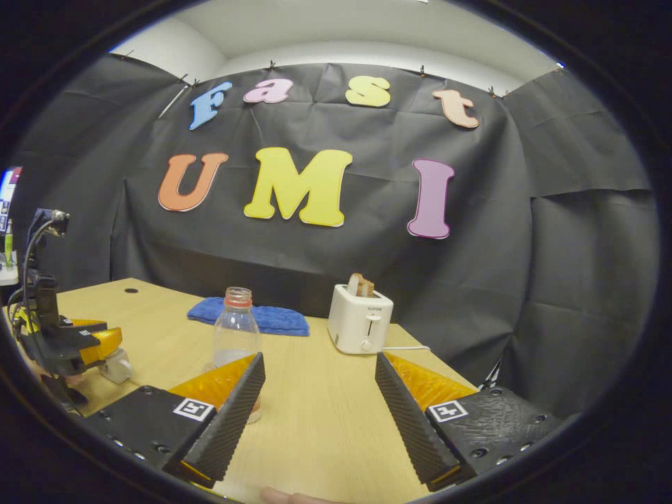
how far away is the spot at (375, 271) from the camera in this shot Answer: Approximately 72.7 centimeters.
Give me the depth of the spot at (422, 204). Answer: 68.7 centimeters from the camera.
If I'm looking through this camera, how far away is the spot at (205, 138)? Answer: About 82.9 centimeters from the camera.
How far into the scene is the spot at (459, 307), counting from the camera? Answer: It's 67.0 centimeters away.
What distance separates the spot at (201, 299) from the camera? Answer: 72.1 centimeters.
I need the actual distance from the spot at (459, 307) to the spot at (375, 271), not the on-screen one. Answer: It comes to 33.5 centimeters.
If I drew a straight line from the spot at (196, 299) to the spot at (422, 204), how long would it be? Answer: approx 88.7 centimeters
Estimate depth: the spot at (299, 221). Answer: About 74.9 centimeters.
